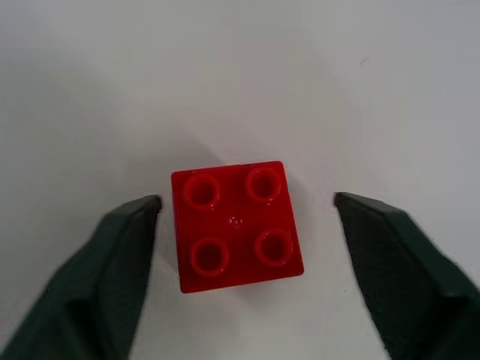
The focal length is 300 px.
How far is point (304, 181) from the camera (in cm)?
11.9
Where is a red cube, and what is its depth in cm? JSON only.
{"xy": [236, 224], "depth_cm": 8.8}
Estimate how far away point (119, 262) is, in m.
0.065
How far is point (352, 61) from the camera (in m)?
0.145
